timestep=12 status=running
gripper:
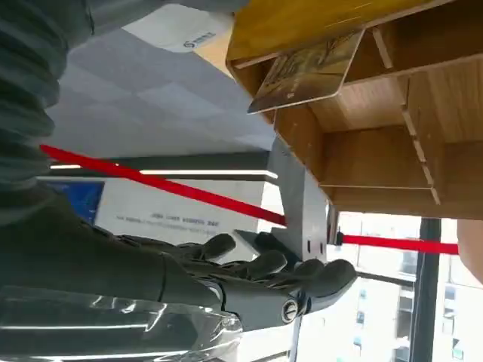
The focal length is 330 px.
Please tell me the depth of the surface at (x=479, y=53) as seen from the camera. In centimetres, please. approx. 13.8 cm
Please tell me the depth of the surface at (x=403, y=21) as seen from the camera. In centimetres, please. approx. 17.2 cm
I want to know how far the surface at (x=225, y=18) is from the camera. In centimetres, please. approx. 24.1 cm
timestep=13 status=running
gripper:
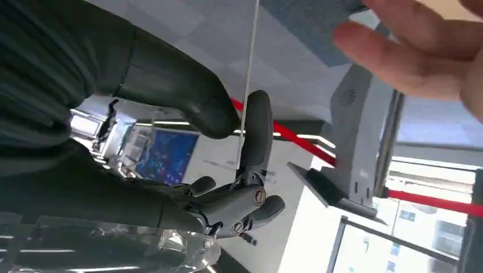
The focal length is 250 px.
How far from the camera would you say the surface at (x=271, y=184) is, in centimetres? approx. 323.4 cm
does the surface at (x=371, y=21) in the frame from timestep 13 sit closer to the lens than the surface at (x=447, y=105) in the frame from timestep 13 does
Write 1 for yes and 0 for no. 1
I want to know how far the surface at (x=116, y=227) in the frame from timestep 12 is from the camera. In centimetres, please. approx. 451.0 cm
